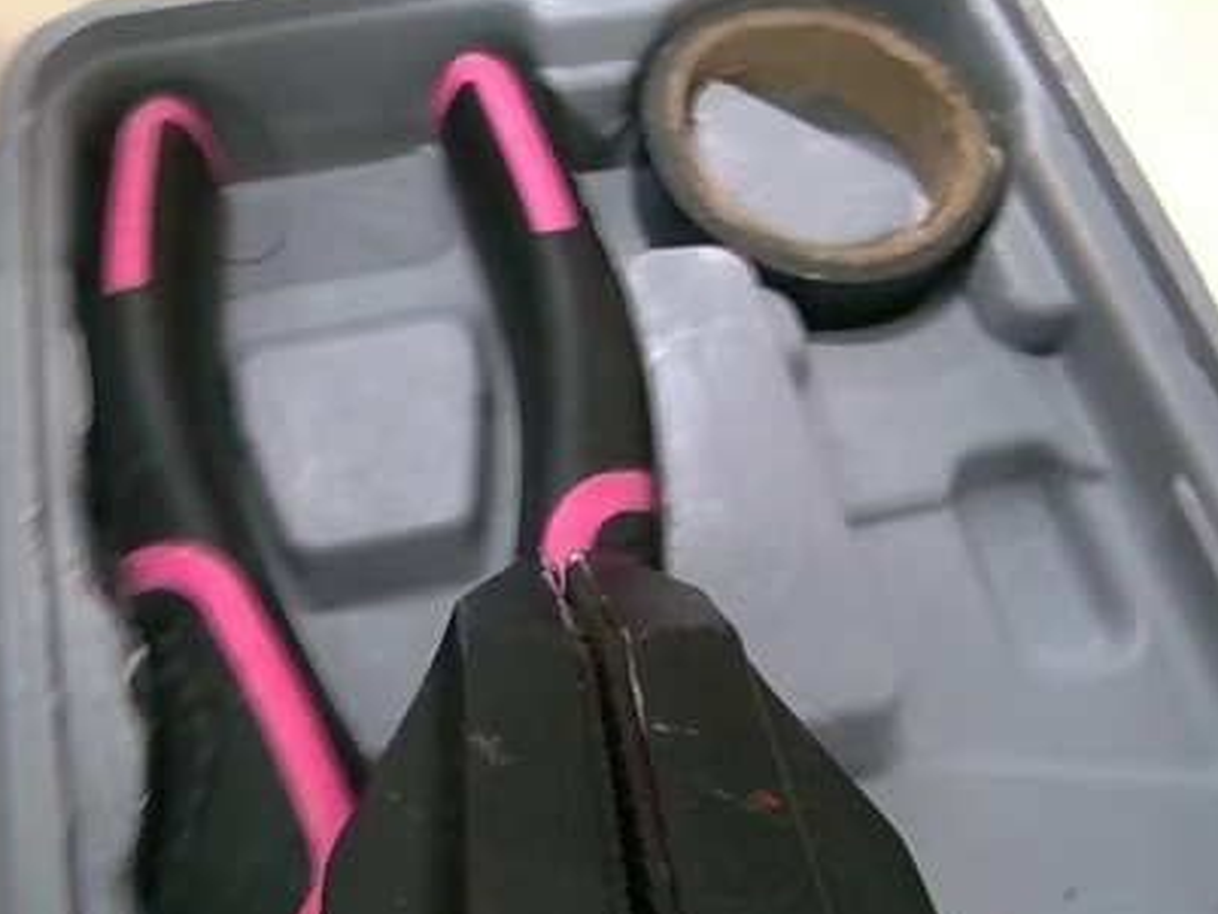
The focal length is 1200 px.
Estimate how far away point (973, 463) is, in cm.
11.9
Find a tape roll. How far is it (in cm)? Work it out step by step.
Location: (821, 150)
Opposite edges: (681, 24), (956, 259)
Size in the image = √((956 − 681)² + (259 − 24)²) = 362 px
Physical size ≈ 4.1 cm
Distance = focal length × physical size ÷ size in the image = 1200 × 4.1 ÷ 362 = 13.6 cm
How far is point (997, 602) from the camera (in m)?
0.11
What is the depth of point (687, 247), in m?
0.13
